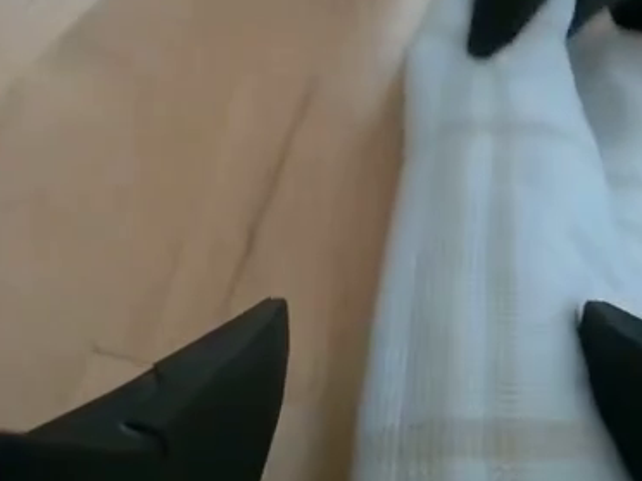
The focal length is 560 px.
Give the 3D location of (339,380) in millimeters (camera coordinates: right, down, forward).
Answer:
(4, 30, 121)

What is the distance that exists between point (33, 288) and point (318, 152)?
0.081 meters

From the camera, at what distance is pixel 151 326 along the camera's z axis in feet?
0.383

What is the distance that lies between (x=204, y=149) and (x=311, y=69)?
0.056 m

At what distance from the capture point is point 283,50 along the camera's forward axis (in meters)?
0.189

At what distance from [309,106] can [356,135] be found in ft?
0.057

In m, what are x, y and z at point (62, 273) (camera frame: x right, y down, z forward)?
(-0.051, 0.006, 0.119)

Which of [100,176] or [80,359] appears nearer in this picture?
[80,359]

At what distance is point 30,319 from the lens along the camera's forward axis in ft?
0.364

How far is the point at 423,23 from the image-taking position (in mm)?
214

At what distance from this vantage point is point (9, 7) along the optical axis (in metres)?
0.161

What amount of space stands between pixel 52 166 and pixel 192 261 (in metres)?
0.039

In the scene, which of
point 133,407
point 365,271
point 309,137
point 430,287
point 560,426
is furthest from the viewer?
point 309,137

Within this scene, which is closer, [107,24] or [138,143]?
[138,143]

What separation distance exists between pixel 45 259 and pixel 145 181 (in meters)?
0.030

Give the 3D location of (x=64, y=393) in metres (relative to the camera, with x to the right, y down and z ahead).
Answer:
(-0.045, 0.027, 0.105)

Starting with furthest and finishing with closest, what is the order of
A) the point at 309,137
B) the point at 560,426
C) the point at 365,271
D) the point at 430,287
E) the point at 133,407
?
the point at 309,137 > the point at 365,271 > the point at 430,287 > the point at 560,426 > the point at 133,407

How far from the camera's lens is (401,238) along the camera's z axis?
13.2 cm

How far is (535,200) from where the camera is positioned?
12.6 centimetres

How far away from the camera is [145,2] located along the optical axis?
0.181m

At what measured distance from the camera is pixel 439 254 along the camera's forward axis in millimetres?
121

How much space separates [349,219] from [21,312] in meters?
0.077

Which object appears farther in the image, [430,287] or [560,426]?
[430,287]
